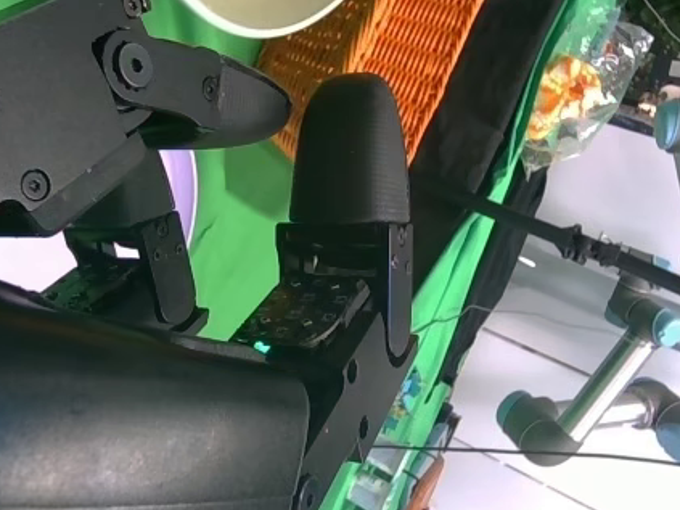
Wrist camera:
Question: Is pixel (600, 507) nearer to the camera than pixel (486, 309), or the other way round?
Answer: pixel (486, 309)

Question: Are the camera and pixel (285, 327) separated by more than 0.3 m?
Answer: no

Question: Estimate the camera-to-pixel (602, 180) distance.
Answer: 1.80 m

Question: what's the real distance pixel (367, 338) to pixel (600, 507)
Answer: 1.95 m

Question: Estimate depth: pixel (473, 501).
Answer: 1.89 m

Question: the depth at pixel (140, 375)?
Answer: 0.08 m

